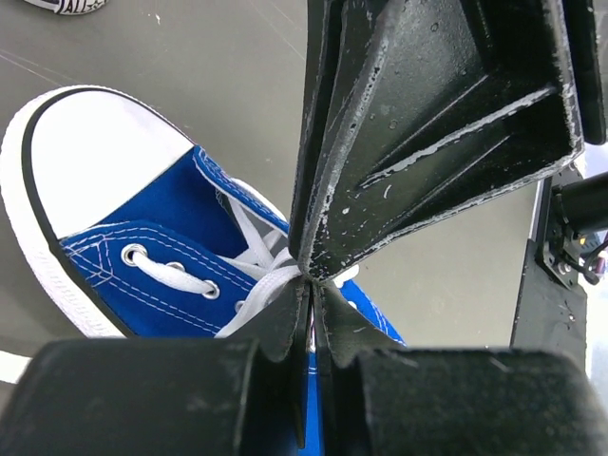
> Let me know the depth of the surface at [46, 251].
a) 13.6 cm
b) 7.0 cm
a
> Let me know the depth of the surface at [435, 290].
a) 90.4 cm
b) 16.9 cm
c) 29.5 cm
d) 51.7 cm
c
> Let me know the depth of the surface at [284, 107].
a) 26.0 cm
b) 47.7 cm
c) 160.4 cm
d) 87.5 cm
a
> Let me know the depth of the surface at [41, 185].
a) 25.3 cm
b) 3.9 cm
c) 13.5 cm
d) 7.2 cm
c
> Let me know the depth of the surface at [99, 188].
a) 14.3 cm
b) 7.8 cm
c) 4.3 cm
a
